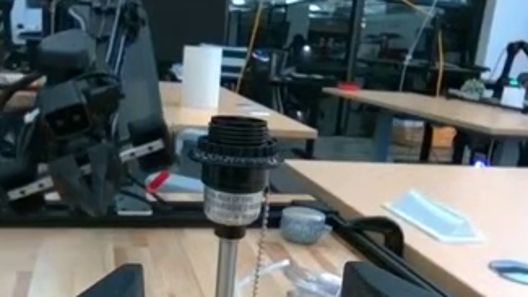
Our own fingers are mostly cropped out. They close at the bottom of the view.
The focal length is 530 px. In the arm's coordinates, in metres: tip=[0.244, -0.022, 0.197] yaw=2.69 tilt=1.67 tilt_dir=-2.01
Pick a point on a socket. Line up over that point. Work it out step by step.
Socket: at (234, 172)
Going straight down, the gripper lands: below the image
Offset right in the image ≈ 0.004 m
Offset up in the image ≈ 0.175 m
Image right, in the arm's axes = (cos(yaw), sin(yaw)) = (cos(2.69), sin(2.69)) = (-0.900, 0.436)
Image up, in the arm's axes = (-sin(yaw), cos(yaw)) = (-0.436, -0.900)
Move = offset right · image right + offset up · image up = 0.004 · (-0.900, 0.436) + 0.175 · (-0.436, -0.900) = (-0.080, -0.156) m
Target = tip + move = (0.244, -0.022) + (-0.080, -0.156) = (0.164, -0.178) m
Length of the move = √((-0.080)² + (-0.156)²) = 0.175 m
Lined up already (within 0.02 m)? 0.175 ≥ 0.02, so no
